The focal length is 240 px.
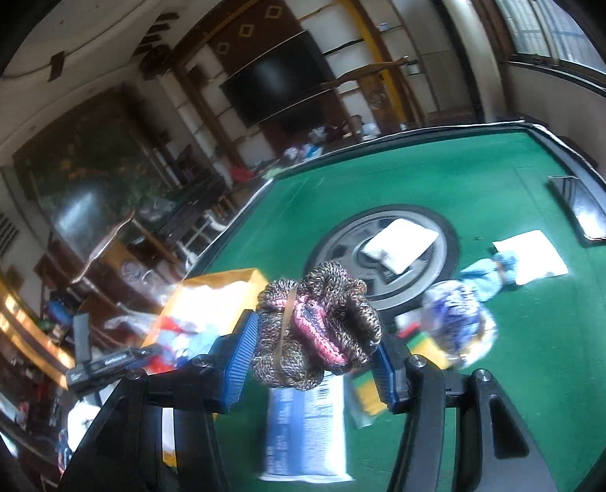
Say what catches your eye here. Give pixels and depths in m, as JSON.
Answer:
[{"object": "blue-printed white packet", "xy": [305, 427], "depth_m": 0.166}]

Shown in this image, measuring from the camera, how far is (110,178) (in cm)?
216.2

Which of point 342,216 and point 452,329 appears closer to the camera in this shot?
point 452,329

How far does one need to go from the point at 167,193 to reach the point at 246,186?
4.152ft

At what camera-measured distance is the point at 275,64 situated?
186.1 cm

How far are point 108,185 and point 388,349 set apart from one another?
3283mm

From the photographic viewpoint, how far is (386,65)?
2.703 feet

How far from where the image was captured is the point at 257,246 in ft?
1.63

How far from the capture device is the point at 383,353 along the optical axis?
84mm

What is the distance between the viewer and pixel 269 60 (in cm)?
184.9

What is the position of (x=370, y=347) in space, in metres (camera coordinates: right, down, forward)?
(0.028, 0.043, 0.090)

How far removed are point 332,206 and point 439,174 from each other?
229 mm

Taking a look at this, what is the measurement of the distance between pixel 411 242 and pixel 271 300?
0.24m

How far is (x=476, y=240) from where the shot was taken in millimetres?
247

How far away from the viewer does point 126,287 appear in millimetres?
752

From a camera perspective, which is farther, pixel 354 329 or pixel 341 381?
pixel 341 381

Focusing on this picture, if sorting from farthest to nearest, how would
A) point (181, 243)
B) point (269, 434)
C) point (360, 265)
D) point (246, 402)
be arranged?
1. point (181, 243)
2. point (360, 265)
3. point (246, 402)
4. point (269, 434)

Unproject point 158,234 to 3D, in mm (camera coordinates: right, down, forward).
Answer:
(-1039, -88, 1493)
